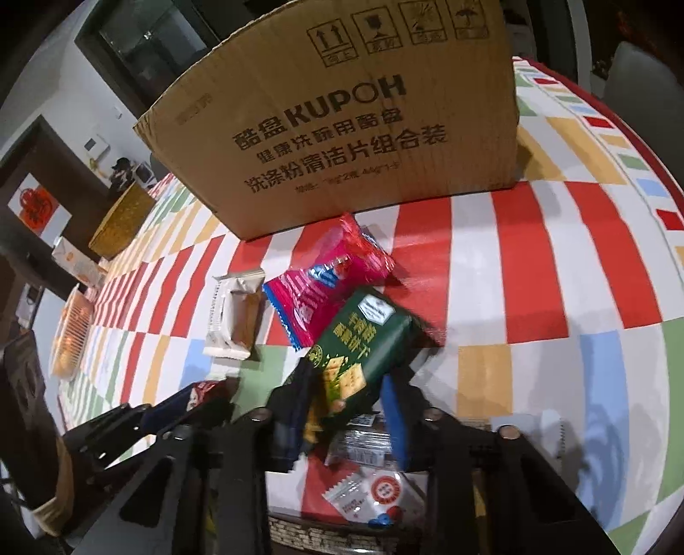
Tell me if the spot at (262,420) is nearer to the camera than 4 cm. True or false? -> False.
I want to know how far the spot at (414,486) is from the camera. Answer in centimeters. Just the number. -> 9.0
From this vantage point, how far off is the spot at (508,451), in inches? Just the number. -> 2.2
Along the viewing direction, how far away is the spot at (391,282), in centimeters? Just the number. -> 15.1
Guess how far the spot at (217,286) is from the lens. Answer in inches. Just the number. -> 6.6
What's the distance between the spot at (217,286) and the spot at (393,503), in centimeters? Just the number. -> 16.8
